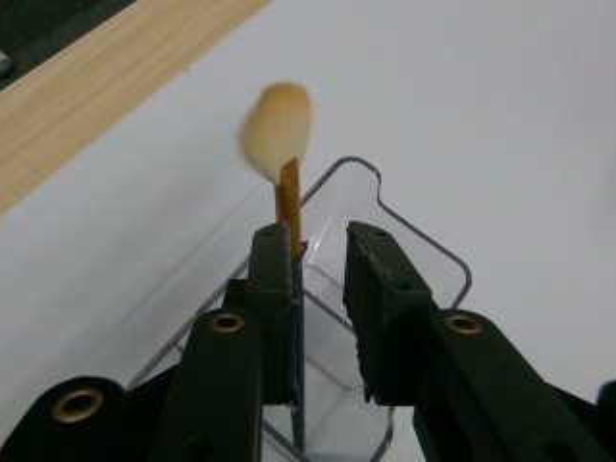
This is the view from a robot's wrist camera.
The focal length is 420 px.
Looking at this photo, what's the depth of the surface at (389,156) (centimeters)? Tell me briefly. 27.4 cm.
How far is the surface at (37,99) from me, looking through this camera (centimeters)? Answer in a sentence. I'd estimate 28.2 cm.
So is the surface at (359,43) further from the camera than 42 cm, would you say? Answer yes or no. No
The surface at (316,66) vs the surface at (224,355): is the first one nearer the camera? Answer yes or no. No
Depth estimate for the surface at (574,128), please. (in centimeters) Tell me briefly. About 30.8 cm from the camera.
